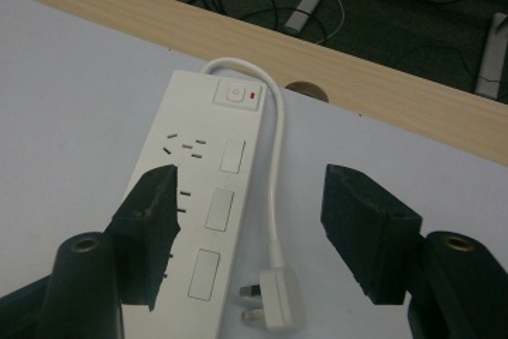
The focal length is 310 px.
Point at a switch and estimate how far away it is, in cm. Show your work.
Pixel: (222, 199)
Opposite edges: (215, 229), (224, 189)
Apparent size = √((224 - 215)² + (229 - 189)²) = 41 px
Physical size ≈ 2.9 cm
Depth = focal length · physical size / apparent size = 310 · 2.9 / 41 = 21.9 cm
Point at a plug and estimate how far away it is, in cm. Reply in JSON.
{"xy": [281, 311], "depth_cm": 17.3}
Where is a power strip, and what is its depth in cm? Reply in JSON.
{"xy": [203, 136], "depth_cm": 24.0}
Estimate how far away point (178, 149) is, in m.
0.235
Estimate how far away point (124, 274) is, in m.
0.068
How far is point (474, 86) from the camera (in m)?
1.100
